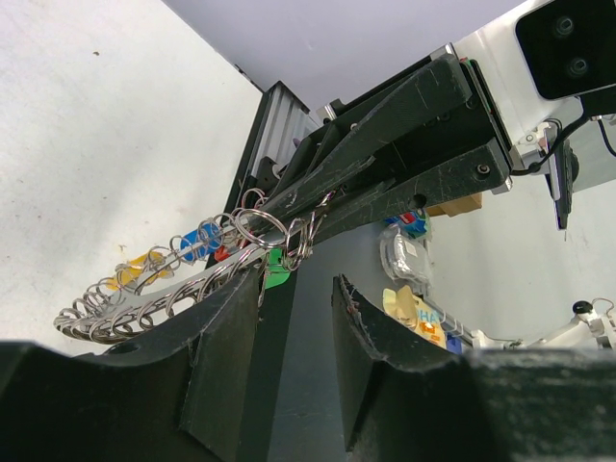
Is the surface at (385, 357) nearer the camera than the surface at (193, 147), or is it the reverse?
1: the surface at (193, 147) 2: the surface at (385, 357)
2
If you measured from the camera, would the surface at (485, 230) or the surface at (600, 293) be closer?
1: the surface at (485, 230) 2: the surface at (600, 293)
2
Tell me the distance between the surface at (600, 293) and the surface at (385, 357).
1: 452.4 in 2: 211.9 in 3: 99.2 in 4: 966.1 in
3
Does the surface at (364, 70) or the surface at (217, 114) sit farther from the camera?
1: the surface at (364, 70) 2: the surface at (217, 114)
1
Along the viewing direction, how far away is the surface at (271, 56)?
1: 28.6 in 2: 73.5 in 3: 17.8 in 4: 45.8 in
1
